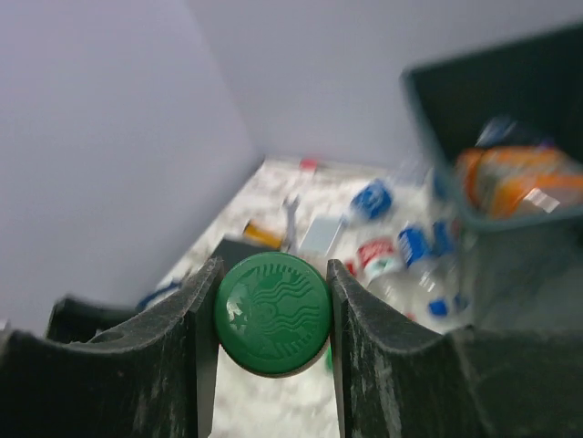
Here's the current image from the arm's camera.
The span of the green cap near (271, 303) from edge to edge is 0.038 m.
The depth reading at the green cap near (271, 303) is 0.116 m.
